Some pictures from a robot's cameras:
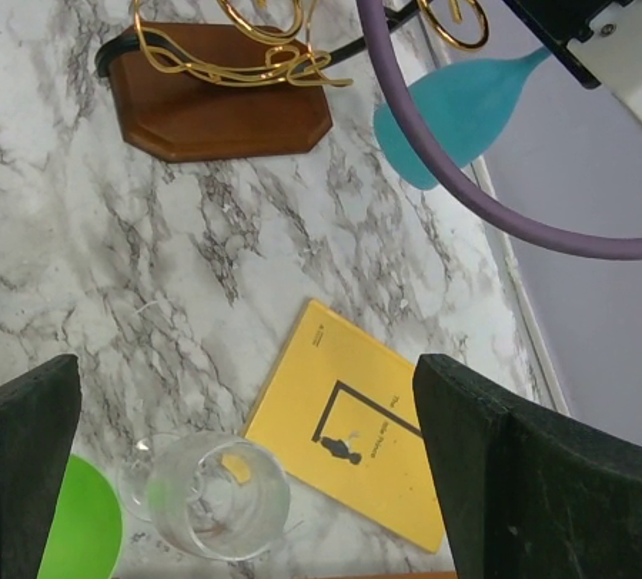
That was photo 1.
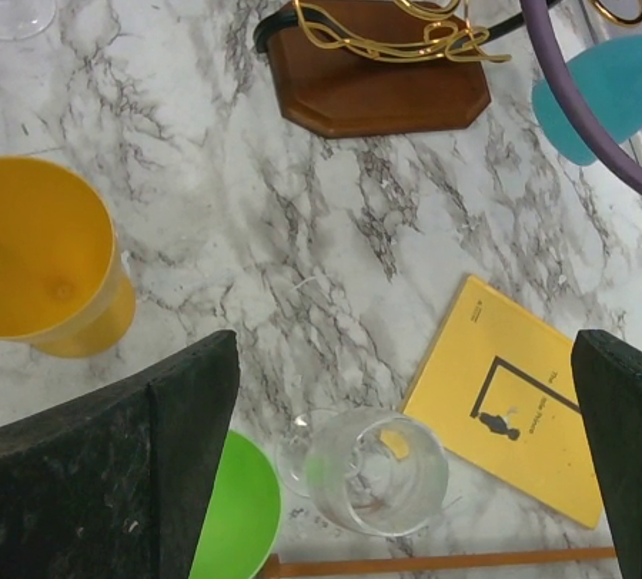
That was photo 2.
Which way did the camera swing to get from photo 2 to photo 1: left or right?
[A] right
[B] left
A
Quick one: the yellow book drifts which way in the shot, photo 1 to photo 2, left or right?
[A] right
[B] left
A
